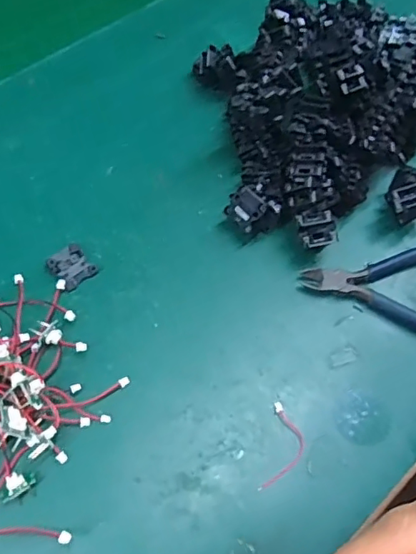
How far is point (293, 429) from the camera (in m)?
0.266
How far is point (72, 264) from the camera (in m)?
0.303
